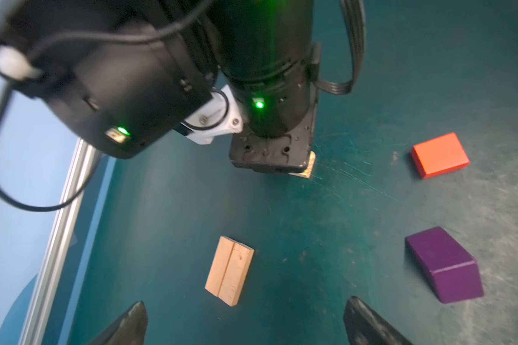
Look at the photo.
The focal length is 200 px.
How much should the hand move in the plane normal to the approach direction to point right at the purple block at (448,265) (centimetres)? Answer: 16.7cm right and 3.1cm down
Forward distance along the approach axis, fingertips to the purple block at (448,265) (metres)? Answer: approx. 0.055m
